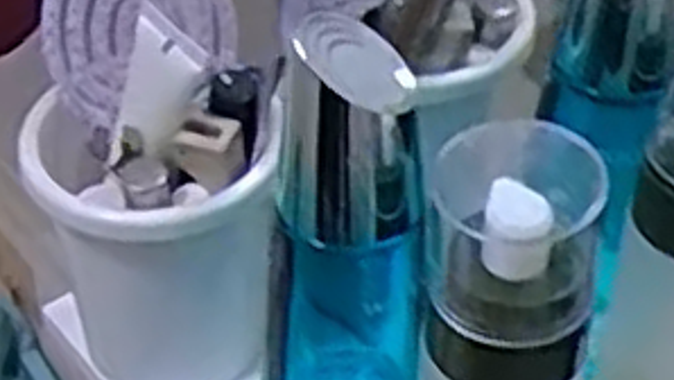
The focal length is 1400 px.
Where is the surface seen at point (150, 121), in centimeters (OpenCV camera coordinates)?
(-5.9, -2.2, 44.2)

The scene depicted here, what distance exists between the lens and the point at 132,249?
44.7 centimetres

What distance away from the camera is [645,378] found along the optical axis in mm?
436

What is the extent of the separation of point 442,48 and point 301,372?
117 mm

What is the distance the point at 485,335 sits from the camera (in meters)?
0.348

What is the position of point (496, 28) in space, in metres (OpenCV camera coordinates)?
(0.055, -0.056, 0.494)

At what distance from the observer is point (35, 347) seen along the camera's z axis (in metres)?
0.881

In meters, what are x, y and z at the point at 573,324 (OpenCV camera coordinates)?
(0.056, 0.032, 0.341)

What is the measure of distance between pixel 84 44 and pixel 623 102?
175 millimetres

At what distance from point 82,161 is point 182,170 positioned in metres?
0.044

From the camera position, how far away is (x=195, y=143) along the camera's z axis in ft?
1.421

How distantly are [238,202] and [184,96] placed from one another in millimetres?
37

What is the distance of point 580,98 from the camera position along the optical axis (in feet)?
1.385

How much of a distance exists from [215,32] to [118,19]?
0.036 m

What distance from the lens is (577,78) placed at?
41.8 centimetres

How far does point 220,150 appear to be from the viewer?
433 millimetres

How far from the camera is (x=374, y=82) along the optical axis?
0.350 metres

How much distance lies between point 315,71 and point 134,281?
143 millimetres
